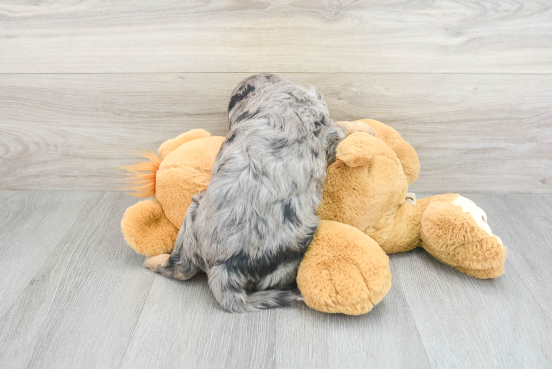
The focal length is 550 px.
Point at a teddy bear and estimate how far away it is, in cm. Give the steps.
Position in the image: (343, 215)
Edge pixels: (135, 190), (501, 243)
Apparent size = √((501 − 135)² + (243 − 190)²) = 370 px
True size ≈ 43.0 cm
Depth = focal length × true size ÷ apparent size = 550 × 43.0 ÷ 370 = 63.9 cm
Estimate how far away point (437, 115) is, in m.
0.776
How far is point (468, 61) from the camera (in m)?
0.740
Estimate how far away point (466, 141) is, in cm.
79.5
